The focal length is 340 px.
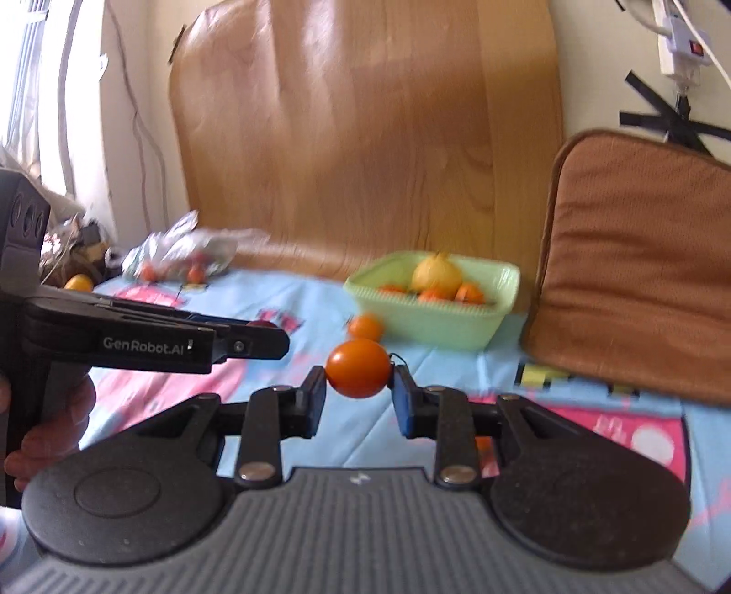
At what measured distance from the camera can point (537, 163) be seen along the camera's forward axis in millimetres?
340

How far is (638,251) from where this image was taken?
0.294 m

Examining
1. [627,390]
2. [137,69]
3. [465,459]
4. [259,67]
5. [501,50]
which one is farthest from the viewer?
[137,69]

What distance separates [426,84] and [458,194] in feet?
0.487

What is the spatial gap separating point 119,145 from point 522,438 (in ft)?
3.122

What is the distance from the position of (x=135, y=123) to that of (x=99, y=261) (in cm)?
36.3

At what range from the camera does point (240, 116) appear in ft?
1.768

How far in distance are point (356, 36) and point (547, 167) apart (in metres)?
0.304

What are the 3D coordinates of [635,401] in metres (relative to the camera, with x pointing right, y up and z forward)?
(0.231, -0.089, 0.203)

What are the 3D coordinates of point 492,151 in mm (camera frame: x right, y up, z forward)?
(160, 171, 360)

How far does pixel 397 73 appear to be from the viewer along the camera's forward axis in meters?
0.364

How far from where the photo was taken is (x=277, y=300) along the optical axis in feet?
1.480

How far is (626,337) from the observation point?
0.917 ft

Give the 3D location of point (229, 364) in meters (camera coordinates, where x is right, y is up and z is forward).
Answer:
(-0.127, -0.069, 0.311)

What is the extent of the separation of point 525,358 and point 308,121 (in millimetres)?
438

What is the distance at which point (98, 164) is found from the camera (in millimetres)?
641

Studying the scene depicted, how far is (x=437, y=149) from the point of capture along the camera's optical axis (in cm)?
39.2

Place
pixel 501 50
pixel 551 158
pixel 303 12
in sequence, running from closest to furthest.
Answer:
pixel 501 50 → pixel 551 158 → pixel 303 12

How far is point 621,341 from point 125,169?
1025 millimetres

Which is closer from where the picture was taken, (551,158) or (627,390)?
(627,390)

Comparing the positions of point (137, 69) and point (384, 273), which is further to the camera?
point (137, 69)

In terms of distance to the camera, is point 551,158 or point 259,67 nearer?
point 551,158

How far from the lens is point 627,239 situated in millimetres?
298
